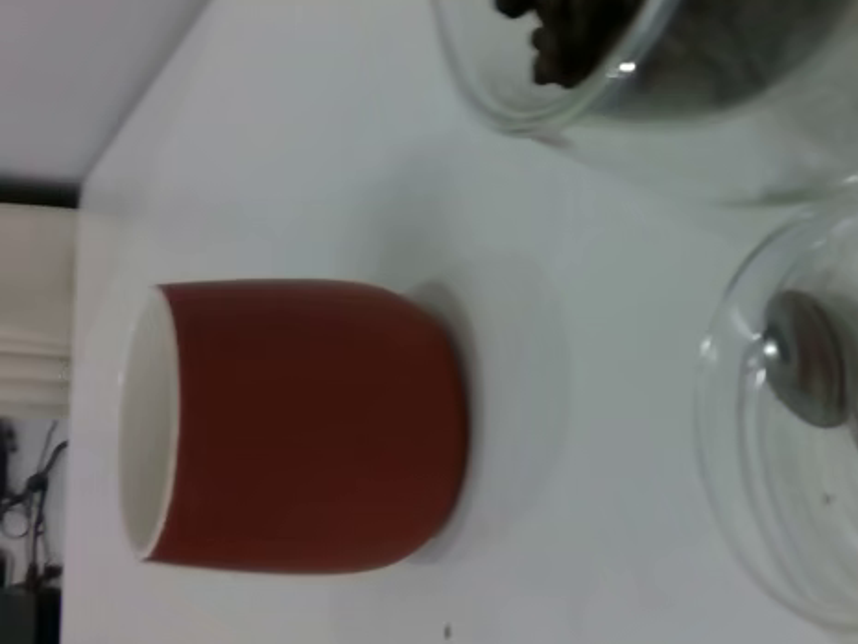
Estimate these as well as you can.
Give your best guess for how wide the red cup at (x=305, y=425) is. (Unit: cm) about 11 centimetres
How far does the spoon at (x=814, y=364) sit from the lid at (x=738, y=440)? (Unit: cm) about 3 centimetres
